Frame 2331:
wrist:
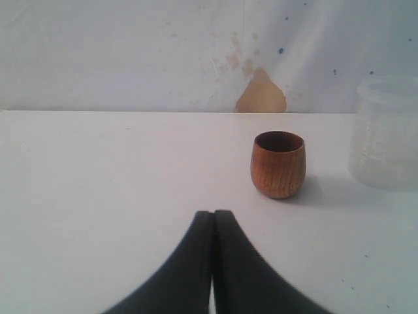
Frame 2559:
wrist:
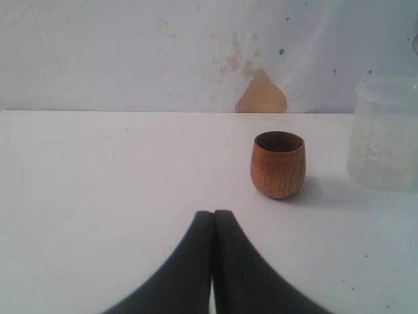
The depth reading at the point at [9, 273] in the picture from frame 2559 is 35.1 centimetres.
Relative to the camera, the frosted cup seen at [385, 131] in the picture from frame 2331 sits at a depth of 43.1 centimetres.
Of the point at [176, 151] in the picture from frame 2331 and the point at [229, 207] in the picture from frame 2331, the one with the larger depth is the point at [176, 151] in the picture from frame 2331.
